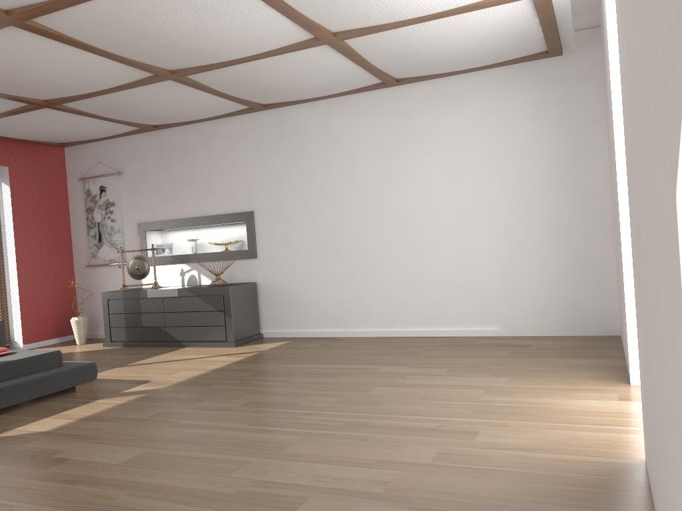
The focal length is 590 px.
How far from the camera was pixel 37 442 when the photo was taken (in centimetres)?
315

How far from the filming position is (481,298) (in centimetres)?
543

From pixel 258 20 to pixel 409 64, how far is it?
5.04 feet

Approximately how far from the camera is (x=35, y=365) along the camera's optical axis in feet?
13.7

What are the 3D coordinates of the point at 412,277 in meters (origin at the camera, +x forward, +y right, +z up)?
(5.68, 0.69, -0.21)

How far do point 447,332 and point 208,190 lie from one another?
10.0 feet

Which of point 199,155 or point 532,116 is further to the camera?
point 199,155

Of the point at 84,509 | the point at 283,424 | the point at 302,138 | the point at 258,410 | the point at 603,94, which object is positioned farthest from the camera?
the point at 302,138

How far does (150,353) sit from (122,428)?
104 inches

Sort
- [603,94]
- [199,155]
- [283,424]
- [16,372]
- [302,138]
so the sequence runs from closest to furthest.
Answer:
[283,424] < [16,372] < [603,94] < [302,138] < [199,155]

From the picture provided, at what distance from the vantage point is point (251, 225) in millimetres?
6357

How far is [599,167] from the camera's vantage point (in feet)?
16.3

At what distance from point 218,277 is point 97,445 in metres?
3.25

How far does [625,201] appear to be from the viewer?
11.1 feet

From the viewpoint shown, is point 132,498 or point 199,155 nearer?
point 132,498

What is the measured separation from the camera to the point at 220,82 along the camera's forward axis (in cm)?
493

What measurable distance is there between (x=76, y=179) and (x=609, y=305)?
6206 millimetres

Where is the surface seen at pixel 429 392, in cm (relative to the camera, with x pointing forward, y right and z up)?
(358, 54, -83)

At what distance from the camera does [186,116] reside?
19.5 ft

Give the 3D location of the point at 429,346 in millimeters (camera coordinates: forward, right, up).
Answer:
(5125, 766, -789)

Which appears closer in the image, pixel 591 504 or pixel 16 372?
pixel 591 504

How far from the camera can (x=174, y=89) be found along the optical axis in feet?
16.6

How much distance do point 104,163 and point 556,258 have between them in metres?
5.29
